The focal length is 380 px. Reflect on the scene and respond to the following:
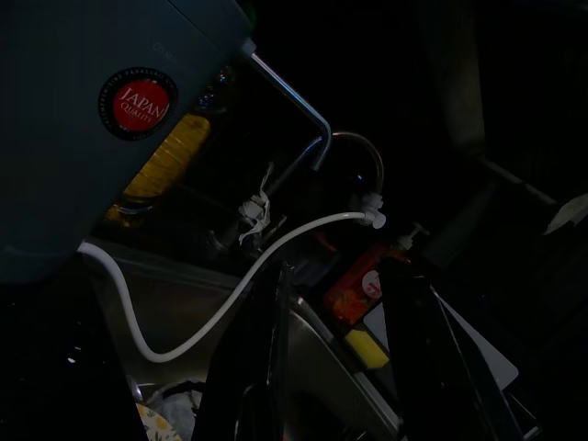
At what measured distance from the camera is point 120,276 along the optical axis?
0.368 metres

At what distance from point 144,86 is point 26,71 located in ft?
0.186

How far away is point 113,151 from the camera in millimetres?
223

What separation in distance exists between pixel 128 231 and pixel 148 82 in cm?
27.6

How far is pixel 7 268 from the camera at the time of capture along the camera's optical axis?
239mm

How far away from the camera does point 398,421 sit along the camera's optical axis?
0.644 metres

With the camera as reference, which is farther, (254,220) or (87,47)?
(254,220)

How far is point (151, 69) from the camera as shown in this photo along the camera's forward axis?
20.6 cm

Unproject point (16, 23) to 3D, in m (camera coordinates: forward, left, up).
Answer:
(0.189, 0.142, 0.099)

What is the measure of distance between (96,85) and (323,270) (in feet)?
2.203

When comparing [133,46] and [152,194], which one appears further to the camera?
[152,194]

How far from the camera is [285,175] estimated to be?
578mm

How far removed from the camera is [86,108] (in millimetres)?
202

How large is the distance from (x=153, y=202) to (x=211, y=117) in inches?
5.04

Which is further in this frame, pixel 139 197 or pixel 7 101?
pixel 139 197

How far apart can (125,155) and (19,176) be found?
0.187ft

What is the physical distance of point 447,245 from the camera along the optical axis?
80.6 cm

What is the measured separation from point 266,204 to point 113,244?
24.3 cm

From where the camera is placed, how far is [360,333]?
703 mm

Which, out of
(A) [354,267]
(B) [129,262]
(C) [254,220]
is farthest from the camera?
(A) [354,267]

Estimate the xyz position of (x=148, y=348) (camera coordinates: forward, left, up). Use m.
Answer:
(0.430, 0.171, -0.151)

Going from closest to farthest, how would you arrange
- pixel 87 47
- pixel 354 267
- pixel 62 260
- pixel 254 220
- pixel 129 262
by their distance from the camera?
pixel 87 47 → pixel 62 260 → pixel 129 262 → pixel 254 220 → pixel 354 267

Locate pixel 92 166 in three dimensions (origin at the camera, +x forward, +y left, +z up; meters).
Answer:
(0.222, 0.122, 0.031)
